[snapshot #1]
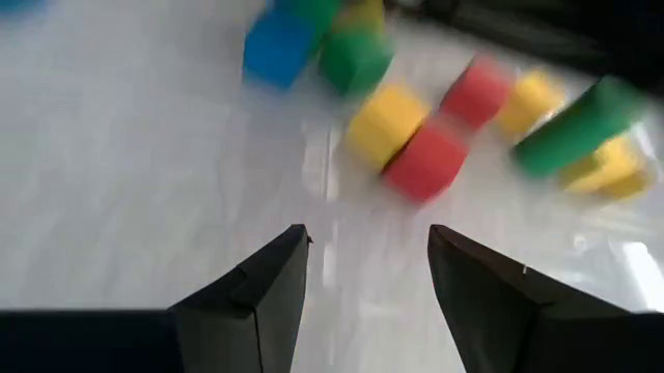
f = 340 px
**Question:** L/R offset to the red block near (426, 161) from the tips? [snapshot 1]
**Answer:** right: 1.5 inches

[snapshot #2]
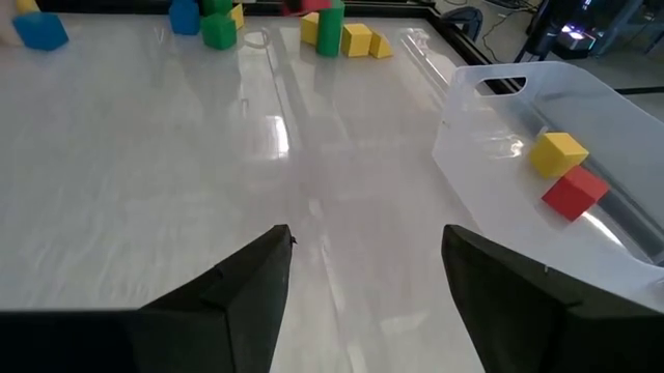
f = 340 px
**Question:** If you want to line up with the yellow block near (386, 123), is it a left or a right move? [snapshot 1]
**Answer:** right

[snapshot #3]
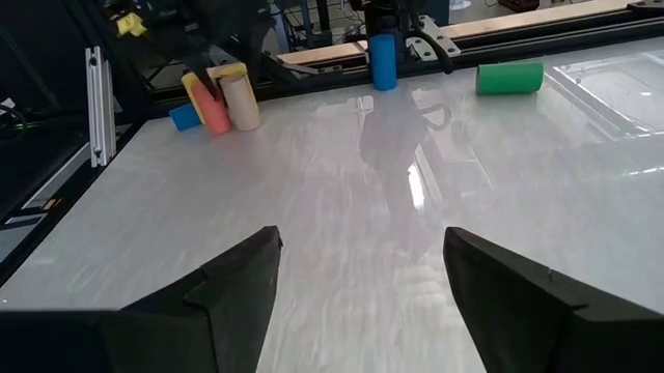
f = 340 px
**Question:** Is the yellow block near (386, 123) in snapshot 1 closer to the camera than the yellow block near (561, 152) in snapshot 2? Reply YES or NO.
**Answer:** YES

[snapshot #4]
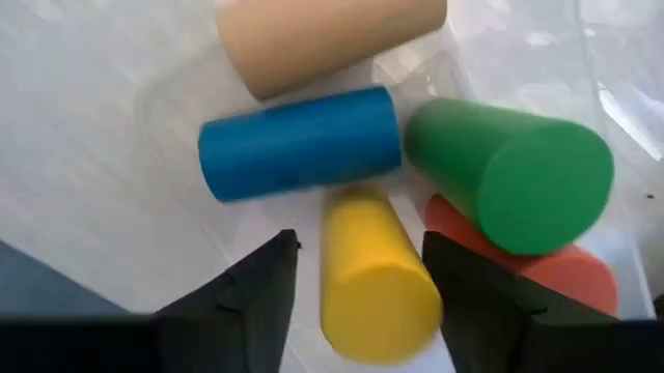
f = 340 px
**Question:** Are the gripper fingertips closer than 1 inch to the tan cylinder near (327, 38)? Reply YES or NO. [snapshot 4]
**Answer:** NO

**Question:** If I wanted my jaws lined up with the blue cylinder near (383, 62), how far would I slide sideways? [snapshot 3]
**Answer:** right: 2.0 inches

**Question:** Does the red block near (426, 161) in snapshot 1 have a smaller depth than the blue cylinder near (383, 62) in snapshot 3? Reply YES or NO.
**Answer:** YES

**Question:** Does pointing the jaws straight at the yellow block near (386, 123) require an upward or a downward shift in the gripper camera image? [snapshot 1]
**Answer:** up

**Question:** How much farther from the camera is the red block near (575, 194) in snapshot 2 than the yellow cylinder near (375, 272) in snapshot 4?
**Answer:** 8.0 inches

